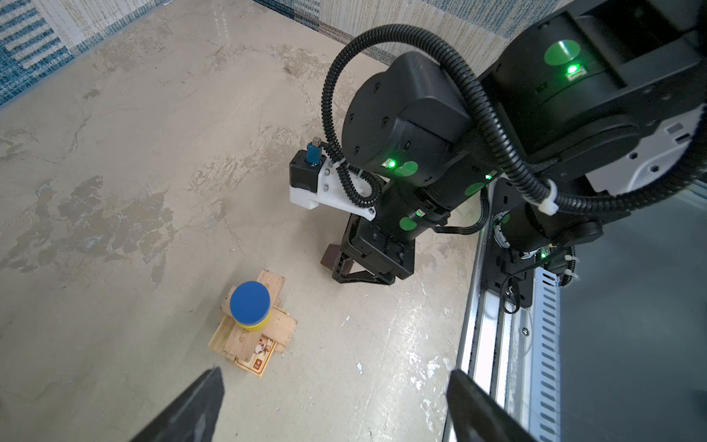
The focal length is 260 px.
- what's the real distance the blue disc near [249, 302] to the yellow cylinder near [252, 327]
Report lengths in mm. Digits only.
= 23
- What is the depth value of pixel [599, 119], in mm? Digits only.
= 140
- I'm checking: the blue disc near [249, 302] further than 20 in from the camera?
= No.
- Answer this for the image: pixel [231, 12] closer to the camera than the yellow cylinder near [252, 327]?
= No.
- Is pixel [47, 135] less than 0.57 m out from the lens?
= Yes.
